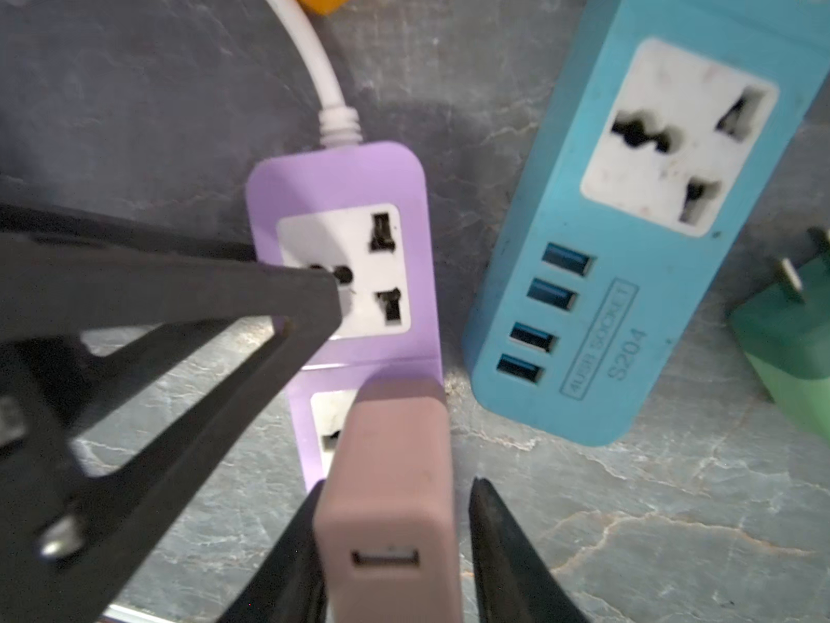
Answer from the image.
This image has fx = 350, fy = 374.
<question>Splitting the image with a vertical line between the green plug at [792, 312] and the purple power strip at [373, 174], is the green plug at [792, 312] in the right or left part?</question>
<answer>right</answer>
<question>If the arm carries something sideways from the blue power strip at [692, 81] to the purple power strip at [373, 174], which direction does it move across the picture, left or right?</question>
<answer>left</answer>
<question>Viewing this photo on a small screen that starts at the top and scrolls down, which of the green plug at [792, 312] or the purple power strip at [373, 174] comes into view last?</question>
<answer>the green plug</answer>
